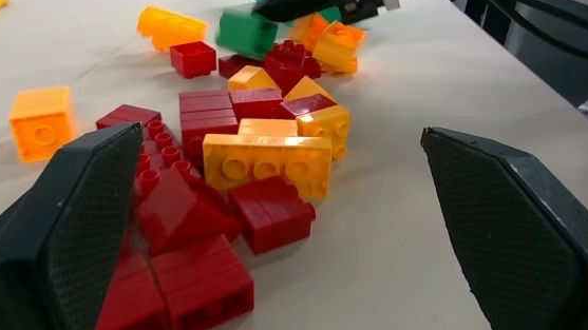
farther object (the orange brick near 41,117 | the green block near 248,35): the green block
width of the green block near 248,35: 0.038 m
